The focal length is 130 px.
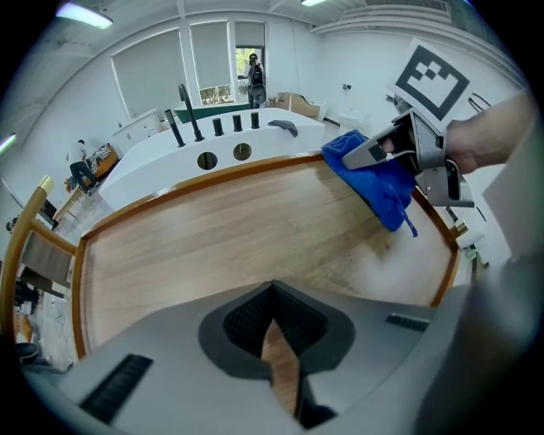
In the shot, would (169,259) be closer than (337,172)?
Yes

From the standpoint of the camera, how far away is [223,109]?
1535 millimetres

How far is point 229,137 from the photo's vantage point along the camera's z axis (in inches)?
22.86

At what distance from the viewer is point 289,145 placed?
0.756 meters

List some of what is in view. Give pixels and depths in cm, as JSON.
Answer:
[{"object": "cloth", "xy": [381, 177], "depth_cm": 13.7}]

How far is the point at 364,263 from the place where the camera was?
0.116m

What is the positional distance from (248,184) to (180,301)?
0.157 m

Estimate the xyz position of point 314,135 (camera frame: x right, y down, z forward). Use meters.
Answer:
(0.292, -0.568, 0.760)

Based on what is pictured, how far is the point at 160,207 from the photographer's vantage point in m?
0.149

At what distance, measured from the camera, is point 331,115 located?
265.3cm

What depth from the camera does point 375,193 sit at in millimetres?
139

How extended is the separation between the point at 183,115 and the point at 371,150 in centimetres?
240.1

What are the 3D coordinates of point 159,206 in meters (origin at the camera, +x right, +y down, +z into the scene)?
(-0.160, -0.018, 0.149)

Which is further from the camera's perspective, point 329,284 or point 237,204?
point 237,204

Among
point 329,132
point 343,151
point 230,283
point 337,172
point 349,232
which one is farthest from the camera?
point 329,132

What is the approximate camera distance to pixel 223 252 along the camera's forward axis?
12.2 centimetres

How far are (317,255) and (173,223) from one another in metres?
0.171

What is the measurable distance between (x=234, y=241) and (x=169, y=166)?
703mm
